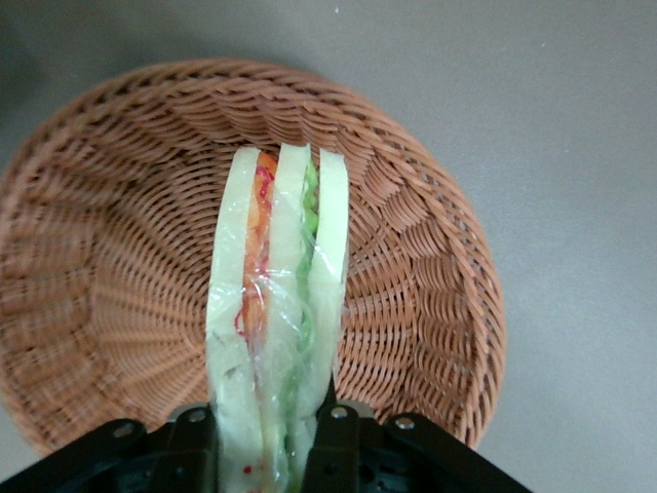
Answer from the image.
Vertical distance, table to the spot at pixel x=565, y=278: 0.0 cm
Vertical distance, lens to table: 24.7 cm
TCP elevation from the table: 10.1 cm
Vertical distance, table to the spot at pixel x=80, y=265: 1.9 cm
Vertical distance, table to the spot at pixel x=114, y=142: 3.9 cm
